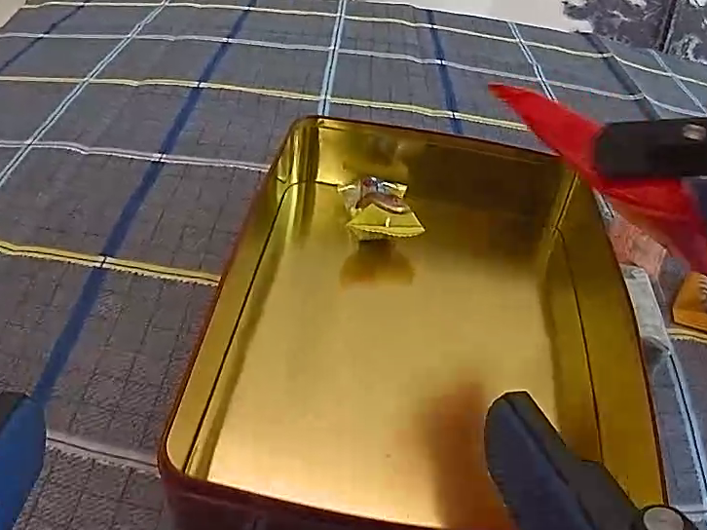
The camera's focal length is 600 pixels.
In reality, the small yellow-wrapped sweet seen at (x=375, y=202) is 3 centimeters wide.
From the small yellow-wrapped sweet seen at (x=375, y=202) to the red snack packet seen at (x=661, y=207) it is 18 centimeters.
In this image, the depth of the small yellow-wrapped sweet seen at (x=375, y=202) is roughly 32 centimeters.
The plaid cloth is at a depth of 34 centimeters.
